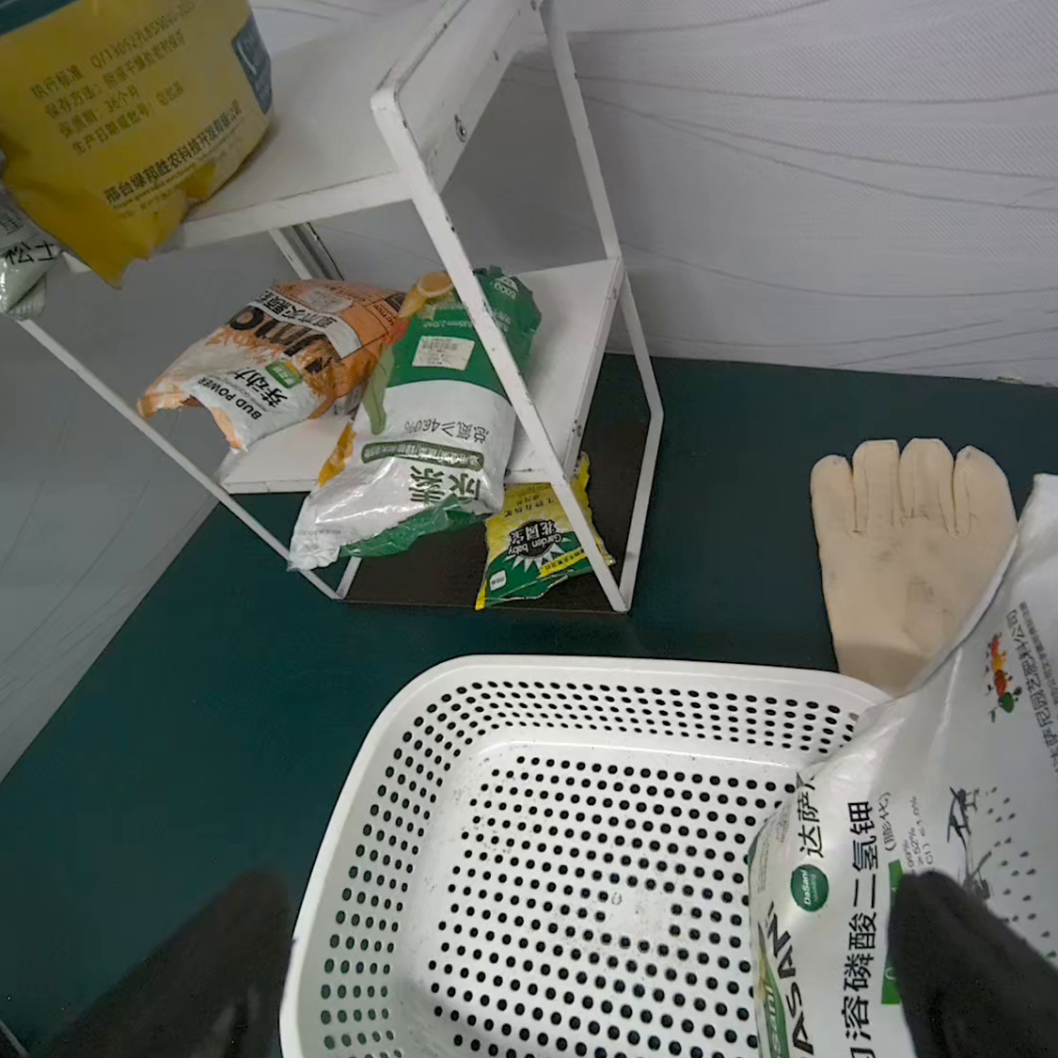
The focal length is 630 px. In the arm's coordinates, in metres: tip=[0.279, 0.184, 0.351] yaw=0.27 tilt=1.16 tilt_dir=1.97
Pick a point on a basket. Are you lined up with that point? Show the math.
Basket: at (524, 970)
Where the gripper would land if lowered vertically: (745, 1051)
Offset right in the image ≈ -0.131 m
Offset up in the image ≈ 0.038 m
Image right, in the arm's axes = (cos(yaw), sin(yaw)) = (cos(0.27), sin(0.27)) = (0.964, 0.267)
Image up, in the arm's axes = (-sin(yaw), cos(yaw)) = (-0.267, 0.964)
Move = offset right × image right + offset up × image up = -0.131 × (0.964, 0.267) + 0.038 × (-0.267, 0.964) = (-0.136, 0.002) m
Goal = tip + move = (0.279, 0.184) + (-0.136, 0.002) = (0.143, 0.186) m
Distance to move = √((-0.136)² + 0.002²) = 0.136 m
Lined up (within 0.02 m)? 0.136 ≥ 0.02, so no
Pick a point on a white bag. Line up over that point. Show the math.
White bag: at (1057, 778)
Where the gripper would land if lowered vertically: (745, 1051)
Offset right in the image ≈ 0.116 m
Offset up in the image ≈ 0.051 m
Image right, in the arm's axes = (cos(yaw), sin(yaw)) = (cos(0.27), sin(0.27)) = (0.964, 0.267)
Image up, in the arm's axes = (-sin(yaw), cos(yaw)) = (-0.267, 0.964)
Move = offset right × image right + offset up × image up = 0.116 × (0.964, 0.267) + 0.051 × (-0.267, 0.964) = (0.098, 0.080) m
Goal = tip + move = (0.279, 0.184) + (0.098, 0.080) = (0.377, 0.264) m
Distance to move = √(0.098² + 0.080²) = 0.127 m
Lined up to begin with (within 0.02 m)? 0.127 ≥ 0.02, so no
